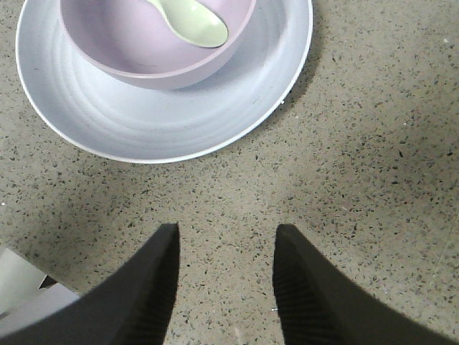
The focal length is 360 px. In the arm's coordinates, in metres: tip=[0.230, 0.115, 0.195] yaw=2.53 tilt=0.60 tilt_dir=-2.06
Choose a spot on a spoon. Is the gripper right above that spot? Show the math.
Spoon: pixel (188, 18)
Spot straight below the gripper: (241, 248)
Gap right in the image ≈ -0.041 m
Gap up in the image ≈ 0.170 m
Image right, in the arm's axes = (cos(yaw), sin(yaw)) = (cos(2.53), sin(2.53)) = (-0.819, 0.574)
Image up, in the arm's axes = (-sin(yaw), cos(yaw)) = (-0.574, -0.819)
Move = gap right × image right + gap up × image up = -0.041 × (-0.819, 0.574) + 0.170 × (-0.574, -0.819) = (-0.064, -0.163) m
Target = tip + move = (0.230, 0.115) + (-0.064, -0.163) = (0.166, -0.048) m
Length of the move = √((-0.064)² + (-0.163)²) = 0.175 m
Lined up (within 0.02 m)? 0.175 ≥ 0.02, so no
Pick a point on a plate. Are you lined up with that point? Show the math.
Plate: pixel (120, 121)
Spot straight below the gripper: (241, 248)
Gap right in the image ≈ -0.090 m
Gap up in the image ≈ 0.091 m
Image right, in the arm's axes = (cos(yaw), sin(yaw)) = (cos(2.53), sin(2.53)) = (-0.819, 0.574)
Image up, in the arm's axes = (-sin(yaw), cos(yaw)) = (-0.574, -0.819)
Move = gap right × image right + gap up × image up = -0.090 × (-0.819, 0.574) + 0.091 × (-0.574, -0.819) = (0.021, -0.126) m
Target = tip + move = (0.230, 0.115) + (0.021, -0.126) = (0.251, -0.011) m
Length of the move = √(0.021² + (-0.126)²) = 0.128 m
Lined up (within 0.02 m)? 0.128 ≥ 0.02, so no
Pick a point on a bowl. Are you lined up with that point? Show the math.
Bowl: pixel (123, 36)
Spot straight below the gripper: (241, 248)
Gap right in the image ≈ -0.093 m
Gap up in the image ≈ 0.161 m
Image right, in the arm's axes = (cos(yaw), sin(yaw)) = (cos(2.53), sin(2.53)) = (-0.819, 0.574)
Image up, in the arm's axes = (-sin(yaw), cos(yaw)) = (-0.574, -0.819)
Move = gap right × image right + gap up × image up = -0.093 × (-0.819, 0.574) + 0.161 × (-0.574, -0.819) = (-0.016, -0.185) m
Target = tip + move = (0.230, 0.115) + (-0.016, -0.185) = (0.214, -0.070) m
Length of the move = √((-0.016)² + (-0.185)²) = 0.186 m
Lined up (within 0.02 m)? 0.186 ≥ 0.02, so no
